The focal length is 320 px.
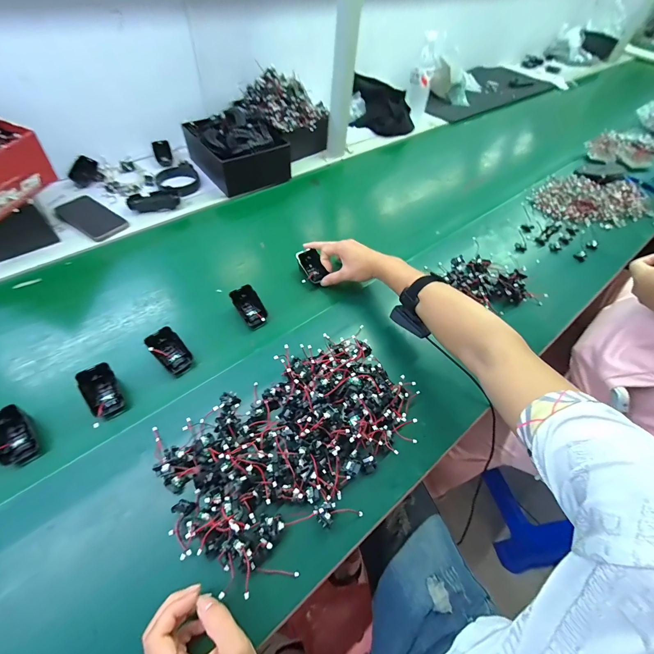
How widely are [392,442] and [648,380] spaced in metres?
0.42

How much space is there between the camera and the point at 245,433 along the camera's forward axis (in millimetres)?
428

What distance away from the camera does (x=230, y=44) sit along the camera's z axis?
817 millimetres

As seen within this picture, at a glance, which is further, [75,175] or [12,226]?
[75,175]

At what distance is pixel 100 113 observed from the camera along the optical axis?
76.7 centimetres

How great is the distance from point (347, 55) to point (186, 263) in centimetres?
78.2

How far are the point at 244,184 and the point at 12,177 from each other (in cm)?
40.8

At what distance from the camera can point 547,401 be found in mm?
310

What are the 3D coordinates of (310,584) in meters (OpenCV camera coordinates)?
(-0.019, 0.295, 0.367)

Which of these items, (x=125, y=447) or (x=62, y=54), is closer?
(x=125, y=447)

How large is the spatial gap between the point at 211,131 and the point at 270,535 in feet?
2.69

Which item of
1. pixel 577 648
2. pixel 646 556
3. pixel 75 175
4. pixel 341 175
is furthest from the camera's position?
pixel 341 175

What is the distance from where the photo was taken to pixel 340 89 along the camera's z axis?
2.644ft

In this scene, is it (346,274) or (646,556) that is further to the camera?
(346,274)

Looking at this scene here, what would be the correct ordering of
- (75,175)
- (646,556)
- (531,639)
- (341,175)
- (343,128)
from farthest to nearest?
(341,175) → (343,128) → (75,175) → (531,639) → (646,556)

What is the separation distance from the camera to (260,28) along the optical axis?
817 mm

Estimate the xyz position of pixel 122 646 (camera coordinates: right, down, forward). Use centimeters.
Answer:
(-24.1, 37.5, 37.7)

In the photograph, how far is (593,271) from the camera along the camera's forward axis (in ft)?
2.40

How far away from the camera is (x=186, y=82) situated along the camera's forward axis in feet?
2.68

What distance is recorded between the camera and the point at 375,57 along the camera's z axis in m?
1.68

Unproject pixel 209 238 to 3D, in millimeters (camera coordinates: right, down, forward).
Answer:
(-415, -315, 1137)

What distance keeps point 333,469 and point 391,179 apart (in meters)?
1.12

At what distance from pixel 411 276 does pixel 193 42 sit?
0.80m
